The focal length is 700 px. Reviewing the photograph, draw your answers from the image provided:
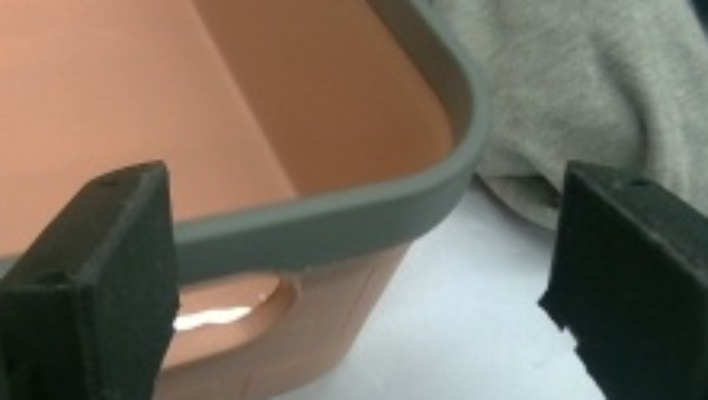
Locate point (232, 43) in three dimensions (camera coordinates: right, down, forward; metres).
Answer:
(-0.046, -0.059, 0.267)

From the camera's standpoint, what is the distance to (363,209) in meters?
0.122

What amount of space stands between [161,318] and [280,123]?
15.4 centimetres

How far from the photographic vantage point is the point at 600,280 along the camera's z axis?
0.315ft

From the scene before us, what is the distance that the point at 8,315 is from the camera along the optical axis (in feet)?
0.232

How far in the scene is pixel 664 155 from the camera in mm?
216

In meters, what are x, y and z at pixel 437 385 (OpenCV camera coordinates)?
(0.025, 0.055, 0.203)

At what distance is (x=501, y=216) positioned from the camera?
259 millimetres

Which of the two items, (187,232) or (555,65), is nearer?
(187,232)

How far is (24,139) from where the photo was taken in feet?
0.751

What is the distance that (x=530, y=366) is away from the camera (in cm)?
21.5

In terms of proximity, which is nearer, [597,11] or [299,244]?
[299,244]

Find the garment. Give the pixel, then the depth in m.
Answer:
(645,52), 0.223 m

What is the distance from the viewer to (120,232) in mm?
81

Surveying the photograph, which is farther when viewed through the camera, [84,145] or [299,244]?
[84,145]

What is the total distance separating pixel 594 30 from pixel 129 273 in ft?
0.622

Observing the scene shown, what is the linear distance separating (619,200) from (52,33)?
23.8 cm

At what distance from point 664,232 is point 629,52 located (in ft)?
0.499
